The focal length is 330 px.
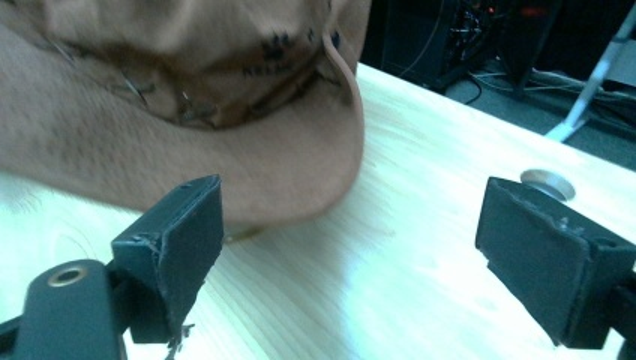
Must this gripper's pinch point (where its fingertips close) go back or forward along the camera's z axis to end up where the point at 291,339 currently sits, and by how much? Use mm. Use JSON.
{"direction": "forward", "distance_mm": 111}

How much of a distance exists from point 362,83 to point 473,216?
29.2cm

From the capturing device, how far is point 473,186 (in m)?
0.33

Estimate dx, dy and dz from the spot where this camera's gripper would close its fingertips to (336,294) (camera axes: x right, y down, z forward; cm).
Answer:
(0.6, 8.1, 13.5)

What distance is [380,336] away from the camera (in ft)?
0.73

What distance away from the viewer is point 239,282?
0.843 ft

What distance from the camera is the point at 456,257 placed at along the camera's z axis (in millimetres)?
270

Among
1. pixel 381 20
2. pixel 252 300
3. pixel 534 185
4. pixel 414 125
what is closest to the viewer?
pixel 252 300

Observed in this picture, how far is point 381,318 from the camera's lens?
23.3 cm

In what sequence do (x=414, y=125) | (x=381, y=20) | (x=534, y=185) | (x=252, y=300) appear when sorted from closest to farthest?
(x=252, y=300)
(x=534, y=185)
(x=414, y=125)
(x=381, y=20)

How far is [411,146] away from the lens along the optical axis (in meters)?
0.39

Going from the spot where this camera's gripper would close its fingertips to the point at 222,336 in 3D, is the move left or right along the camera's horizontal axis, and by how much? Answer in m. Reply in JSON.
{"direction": "left", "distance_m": 0.075}

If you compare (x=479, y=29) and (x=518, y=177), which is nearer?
(x=518, y=177)

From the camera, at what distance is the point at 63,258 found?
27.5 cm

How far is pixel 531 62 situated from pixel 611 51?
0.28m

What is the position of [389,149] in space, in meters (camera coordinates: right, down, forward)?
(0.084, -0.036, 0.384)

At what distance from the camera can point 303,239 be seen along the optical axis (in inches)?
11.33

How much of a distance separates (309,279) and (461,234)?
0.459 ft

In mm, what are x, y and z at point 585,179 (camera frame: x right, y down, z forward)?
(278, 0, 336)

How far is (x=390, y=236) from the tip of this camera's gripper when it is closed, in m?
0.19

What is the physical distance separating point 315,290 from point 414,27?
152.1cm

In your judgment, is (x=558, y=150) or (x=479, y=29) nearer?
(x=558, y=150)

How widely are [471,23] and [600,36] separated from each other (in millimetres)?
520

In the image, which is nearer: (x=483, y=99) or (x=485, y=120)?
(x=485, y=120)

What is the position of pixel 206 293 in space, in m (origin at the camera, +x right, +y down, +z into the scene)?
(-0.086, 0.088, 0.250)

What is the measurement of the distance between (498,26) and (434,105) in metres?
1.65

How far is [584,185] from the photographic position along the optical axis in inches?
12.97
